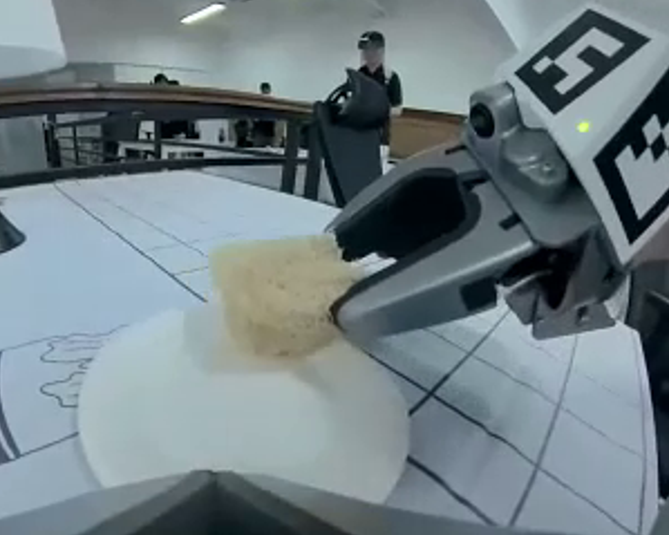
Depth to the surface at (54, 137), please. Reply in plain English. It's roughly 442 cm from the lens.
depth of the surface at (30, 439)
Reply in plain English. 9 cm, roughly.
How far off is the surface at (500, 390) from whoever took this picture? Reply in plain English. About 22 cm from the camera.
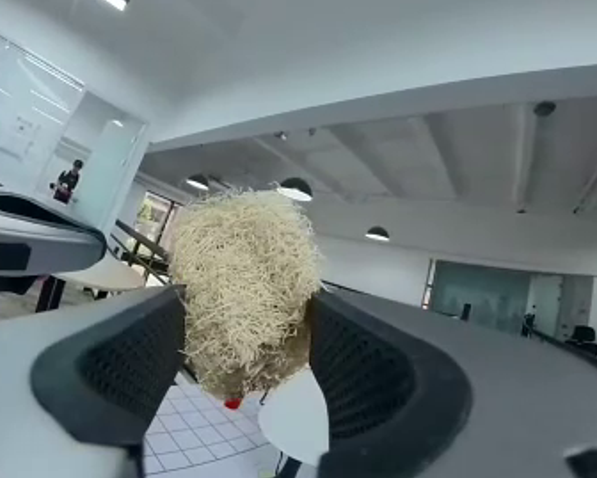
Depth to the scrubber at pixel (242, 295), please. Reply in plain English. It's roughly 10 cm from the lens.
depth of the surface at (103, 102)
Reply in plain English. 258 cm, roughly.
How far off is the surface at (464, 185) from whoever took this picture? Reply in plain English. About 523 cm from the camera.
